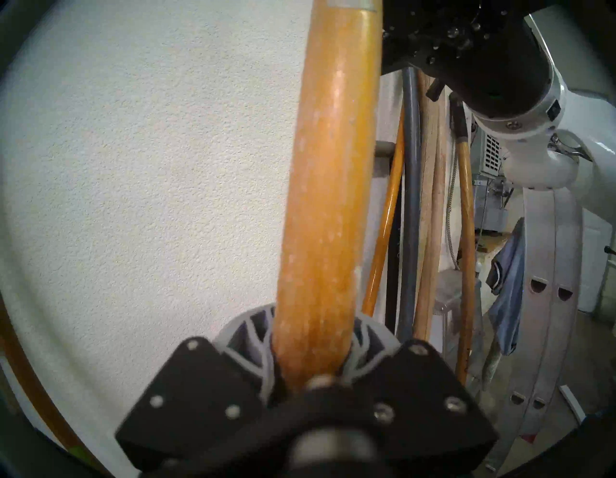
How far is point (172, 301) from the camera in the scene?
0.318 meters

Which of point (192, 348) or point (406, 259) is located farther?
point (406, 259)

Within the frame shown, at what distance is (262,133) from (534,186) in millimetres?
346

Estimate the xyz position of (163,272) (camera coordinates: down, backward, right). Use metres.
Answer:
(0.047, -0.304, -0.197)

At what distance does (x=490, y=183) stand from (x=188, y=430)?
221.0 cm

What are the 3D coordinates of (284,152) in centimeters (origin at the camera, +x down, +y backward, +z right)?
(-14.2, -38.3, -3.7)

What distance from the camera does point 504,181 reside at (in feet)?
5.554

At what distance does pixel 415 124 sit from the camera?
43.9 centimetres

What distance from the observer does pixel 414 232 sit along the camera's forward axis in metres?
0.461

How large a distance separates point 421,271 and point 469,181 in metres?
0.340

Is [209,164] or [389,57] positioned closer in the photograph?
[389,57]

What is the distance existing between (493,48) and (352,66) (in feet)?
0.301

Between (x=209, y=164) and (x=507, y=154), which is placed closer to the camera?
(x=507, y=154)

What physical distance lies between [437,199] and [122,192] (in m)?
0.613

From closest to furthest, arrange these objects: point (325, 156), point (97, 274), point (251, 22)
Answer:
point (325, 156) < point (97, 274) < point (251, 22)

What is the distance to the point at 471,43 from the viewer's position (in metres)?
0.093

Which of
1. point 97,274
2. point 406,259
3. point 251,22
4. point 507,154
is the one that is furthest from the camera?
point 406,259

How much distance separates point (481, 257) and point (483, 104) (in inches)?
54.81

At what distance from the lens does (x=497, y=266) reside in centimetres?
87.5

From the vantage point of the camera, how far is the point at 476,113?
0.149 meters

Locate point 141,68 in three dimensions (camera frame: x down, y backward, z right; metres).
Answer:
(-0.209, -0.237, -0.203)

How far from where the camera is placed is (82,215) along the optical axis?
0.764 ft

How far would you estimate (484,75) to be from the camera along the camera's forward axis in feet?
0.355
